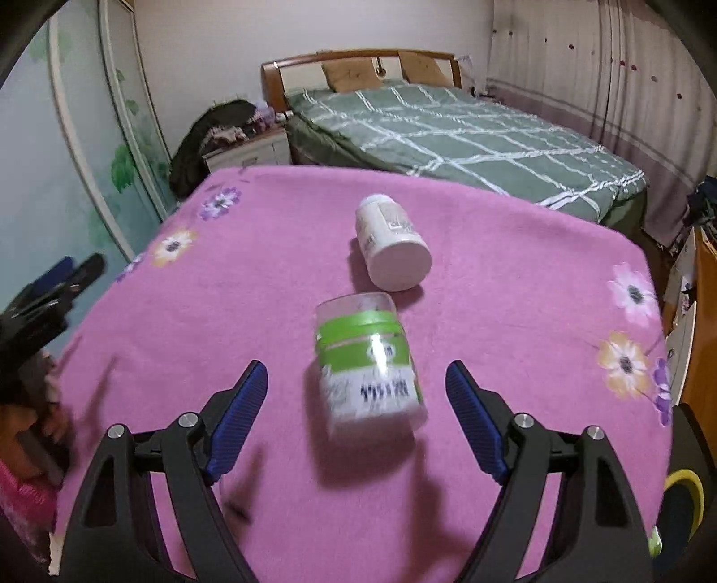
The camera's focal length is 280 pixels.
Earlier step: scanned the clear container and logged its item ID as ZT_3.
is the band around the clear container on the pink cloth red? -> No, it's green.
What distance is the point at (216, 138) from the camera at? -> 56.2 in.
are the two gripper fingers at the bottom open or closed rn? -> The gripper fingers are open, with a wide gap between them.
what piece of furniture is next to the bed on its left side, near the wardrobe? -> A small nightstand with things piled on it is next to the bed.
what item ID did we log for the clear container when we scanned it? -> The logged item ID was ZT_3.
